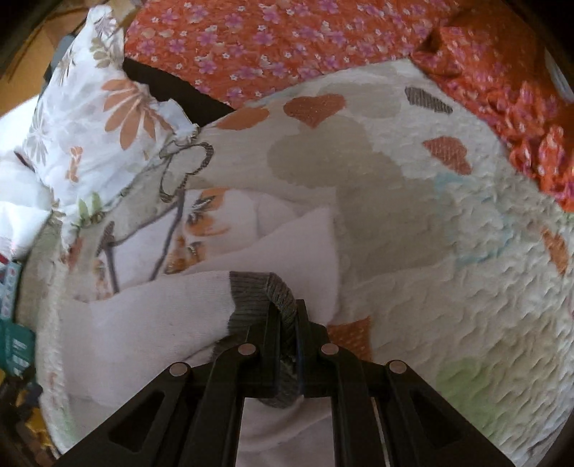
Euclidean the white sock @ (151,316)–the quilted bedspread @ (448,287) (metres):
0.246
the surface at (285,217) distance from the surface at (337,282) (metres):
0.073
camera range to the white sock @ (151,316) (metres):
0.164
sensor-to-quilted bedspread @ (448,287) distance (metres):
0.130
